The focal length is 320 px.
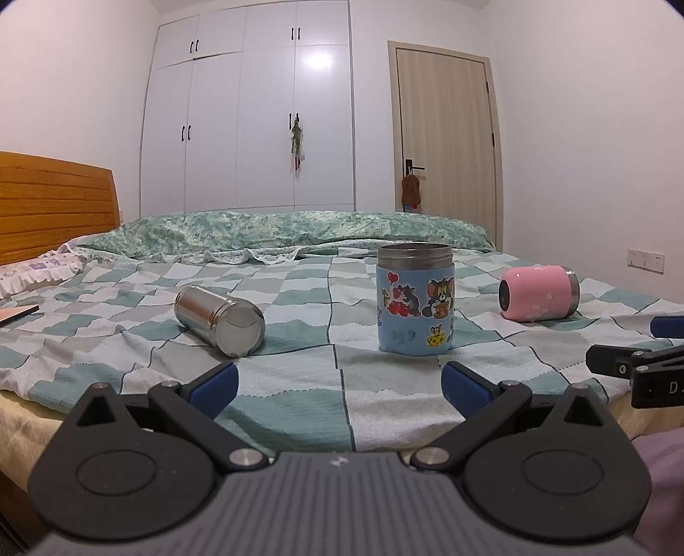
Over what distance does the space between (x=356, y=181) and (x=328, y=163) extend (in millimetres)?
249

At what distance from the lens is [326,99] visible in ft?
6.988

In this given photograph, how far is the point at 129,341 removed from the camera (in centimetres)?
32.3

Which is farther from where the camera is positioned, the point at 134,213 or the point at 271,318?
the point at 134,213

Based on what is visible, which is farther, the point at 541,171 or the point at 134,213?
the point at 134,213

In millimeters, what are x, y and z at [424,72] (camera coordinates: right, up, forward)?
(678, 1733, 2120)

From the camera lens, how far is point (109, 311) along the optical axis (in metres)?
0.494

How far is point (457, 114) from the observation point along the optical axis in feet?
7.246

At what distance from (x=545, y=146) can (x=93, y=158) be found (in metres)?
3.054

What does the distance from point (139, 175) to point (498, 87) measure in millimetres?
3111

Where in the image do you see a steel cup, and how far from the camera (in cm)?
(220, 314), 31.5 cm

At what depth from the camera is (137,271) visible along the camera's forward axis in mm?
825

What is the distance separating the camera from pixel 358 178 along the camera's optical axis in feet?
7.433

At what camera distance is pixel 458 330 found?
0.378m

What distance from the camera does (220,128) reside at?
2115 millimetres

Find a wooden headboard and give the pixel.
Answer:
(55, 205)

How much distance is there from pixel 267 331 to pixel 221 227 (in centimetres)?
97.7

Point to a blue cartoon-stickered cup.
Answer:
(416, 299)

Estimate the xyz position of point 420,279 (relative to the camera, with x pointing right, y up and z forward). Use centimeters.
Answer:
(7.4, 0.6, 29.3)

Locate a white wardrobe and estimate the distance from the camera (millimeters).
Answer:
(252, 120), 2122 millimeters
